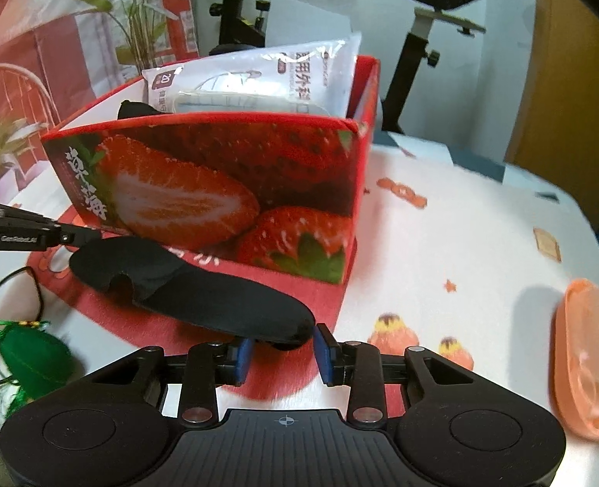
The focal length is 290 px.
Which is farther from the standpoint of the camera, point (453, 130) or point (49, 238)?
point (453, 130)

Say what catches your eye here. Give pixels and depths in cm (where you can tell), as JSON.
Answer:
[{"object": "orange plastic container", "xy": [584, 356]}, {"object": "box", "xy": [227, 177], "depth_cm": 17.3}]

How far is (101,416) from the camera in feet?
0.145

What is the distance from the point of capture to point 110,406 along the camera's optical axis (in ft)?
0.159

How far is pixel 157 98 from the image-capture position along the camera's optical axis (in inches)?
11.76

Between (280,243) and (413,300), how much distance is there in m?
0.109

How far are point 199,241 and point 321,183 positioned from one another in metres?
0.124

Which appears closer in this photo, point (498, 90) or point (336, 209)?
point (336, 209)

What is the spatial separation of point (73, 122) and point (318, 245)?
0.973 ft

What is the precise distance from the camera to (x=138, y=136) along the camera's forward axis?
165 millimetres

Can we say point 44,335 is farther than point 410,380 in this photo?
Yes

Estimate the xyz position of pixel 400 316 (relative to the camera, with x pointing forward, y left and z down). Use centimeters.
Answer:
(19.9, -7.4, 5.2)

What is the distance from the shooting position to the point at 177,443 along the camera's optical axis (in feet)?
0.145

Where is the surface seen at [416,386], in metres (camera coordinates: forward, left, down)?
(0.067, -0.032, 0.038)

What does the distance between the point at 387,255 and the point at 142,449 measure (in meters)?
0.228

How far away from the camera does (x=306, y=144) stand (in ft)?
0.466

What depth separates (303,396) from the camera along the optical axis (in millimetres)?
162

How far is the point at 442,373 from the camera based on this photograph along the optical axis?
73mm
